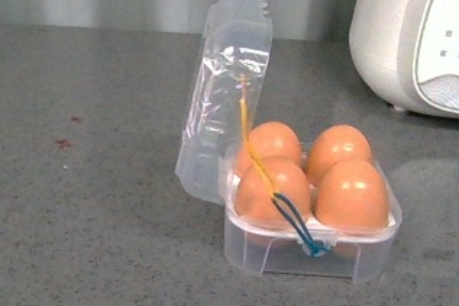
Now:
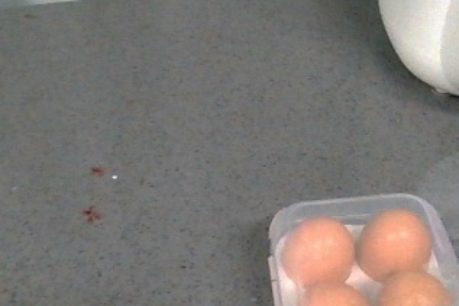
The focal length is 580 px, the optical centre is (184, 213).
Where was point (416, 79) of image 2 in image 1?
[378, 98]
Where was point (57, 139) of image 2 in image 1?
[45, 98]
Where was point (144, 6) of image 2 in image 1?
[145, 36]
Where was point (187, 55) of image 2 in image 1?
[176, 66]
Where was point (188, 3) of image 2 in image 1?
[185, 39]
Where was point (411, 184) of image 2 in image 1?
hidden
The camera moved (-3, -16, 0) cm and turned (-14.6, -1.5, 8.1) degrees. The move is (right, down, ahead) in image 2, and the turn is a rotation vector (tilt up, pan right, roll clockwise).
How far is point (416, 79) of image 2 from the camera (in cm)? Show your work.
In image 1: (378, 98)
Lens distortion: small
With the camera's turn undone = (378, 98) rotated by (14.6, 1.5, -8.1) degrees = (383, -101)
Disparity in y = -101 − 79 = -180 px
Pixels from centre = -101 − 213 = -314 px
Depth = (focal length × move down − pixels from centre × move ahead) / disparity = (580 × (-16) − (-314) × 0) / (-180) = (-9280 − 0) / (-180) = -9280 / (-180) = 51.6 cm
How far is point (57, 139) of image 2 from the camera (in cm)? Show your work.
In image 1: (45, 98)
Lens distortion: small
With the camera's turn undone = (45, 98) rotated by (14.6, 1.5, -8.1) degrees = (23, -43)
Disparity in y = -43 − 139 = -182 px
Pixels from centre = -43 − 213 = -256 px
Depth = (focal length × move down − pixels from centre × move ahead) / disparity = (580 × (-16) − (-256) × 0) / (-182) = (-9280 − 0) / (-182) = -9280 / (-182) = 51.0 cm
